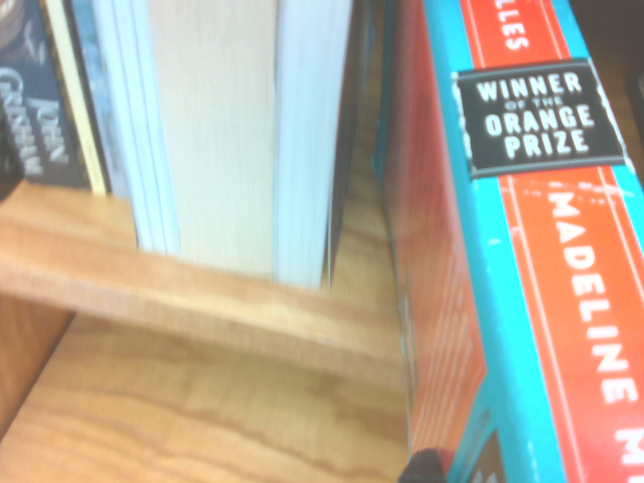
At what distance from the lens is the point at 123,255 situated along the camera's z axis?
0.766ft

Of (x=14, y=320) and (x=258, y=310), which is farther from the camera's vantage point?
(x=14, y=320)

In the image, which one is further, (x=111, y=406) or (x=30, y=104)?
(x=111, y=406)

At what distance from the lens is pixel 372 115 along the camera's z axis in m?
0.322

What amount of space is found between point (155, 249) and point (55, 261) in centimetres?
3.5

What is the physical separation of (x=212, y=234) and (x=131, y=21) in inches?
3.13

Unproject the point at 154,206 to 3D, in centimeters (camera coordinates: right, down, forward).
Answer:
(-6.0, -1.0, 21.8)

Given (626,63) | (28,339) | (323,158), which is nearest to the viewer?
(323,158)

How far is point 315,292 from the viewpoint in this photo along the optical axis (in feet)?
0.769

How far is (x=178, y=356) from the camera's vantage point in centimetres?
60.8

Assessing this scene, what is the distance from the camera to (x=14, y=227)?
23.5cm

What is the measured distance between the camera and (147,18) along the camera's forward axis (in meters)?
0.166

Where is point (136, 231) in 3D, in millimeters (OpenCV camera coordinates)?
(-70, -1, 230)

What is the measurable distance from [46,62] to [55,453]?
16.63 inches

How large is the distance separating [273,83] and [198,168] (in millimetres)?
43

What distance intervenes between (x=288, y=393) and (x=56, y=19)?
45.7cm

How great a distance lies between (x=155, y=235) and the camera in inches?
9.02

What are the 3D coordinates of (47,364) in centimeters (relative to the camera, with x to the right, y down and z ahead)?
(-26.1, 12.2, 58.3)

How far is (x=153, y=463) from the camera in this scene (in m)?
0.533

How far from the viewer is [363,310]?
0.760 ft

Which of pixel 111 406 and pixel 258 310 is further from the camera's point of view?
pixel 111 406

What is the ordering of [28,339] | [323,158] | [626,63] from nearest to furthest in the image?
[323,158] → [626,63] → [28,339]

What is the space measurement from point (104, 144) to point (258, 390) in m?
0.404
